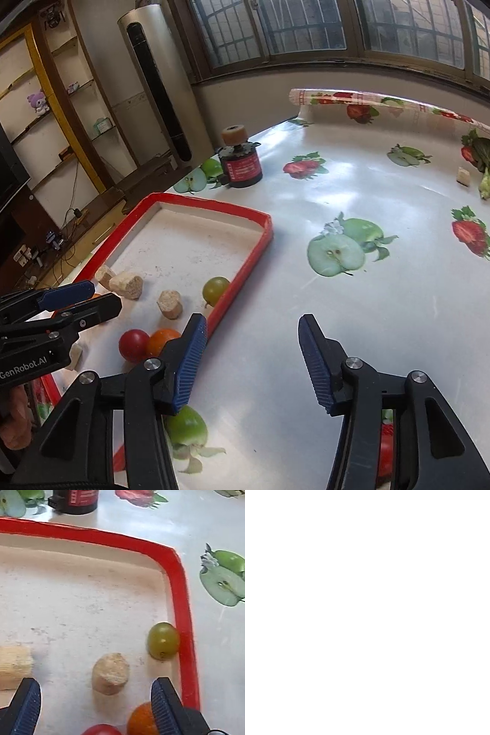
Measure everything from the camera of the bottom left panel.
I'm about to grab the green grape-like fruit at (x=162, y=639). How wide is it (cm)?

~2.6 centimetres

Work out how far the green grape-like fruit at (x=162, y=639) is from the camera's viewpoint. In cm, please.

~19.9 centimetres

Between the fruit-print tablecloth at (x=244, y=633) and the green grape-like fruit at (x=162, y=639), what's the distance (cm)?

~10.2 centimetres

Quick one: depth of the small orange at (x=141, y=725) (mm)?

~154 millimetres

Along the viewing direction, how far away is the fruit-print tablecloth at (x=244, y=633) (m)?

~0.239 metres

